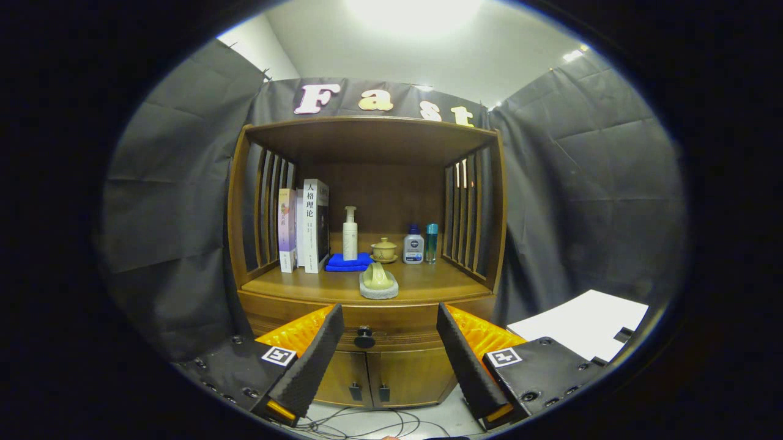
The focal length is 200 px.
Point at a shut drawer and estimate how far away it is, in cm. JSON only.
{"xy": [391, 327], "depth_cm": 33.1}
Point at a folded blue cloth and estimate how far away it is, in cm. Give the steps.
Pixel: (347, 263)
Edge pixels: (328, 262), (373, 262)
Size in pixels = 373 − 328 = 45 px
Physical size ≈ 12.1 cm
Distance from the camera = focal length × physical size ÷ size in pixels = 200 × 12.1 ÷ 45 = 53.8 cm
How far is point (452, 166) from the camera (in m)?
0.633
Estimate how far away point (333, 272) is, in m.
0.495
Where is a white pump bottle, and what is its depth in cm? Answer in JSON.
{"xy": [350, 233], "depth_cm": 56.9}
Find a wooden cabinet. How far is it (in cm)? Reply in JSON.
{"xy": [367, 315], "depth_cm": 32.4}
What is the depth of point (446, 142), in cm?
42.7
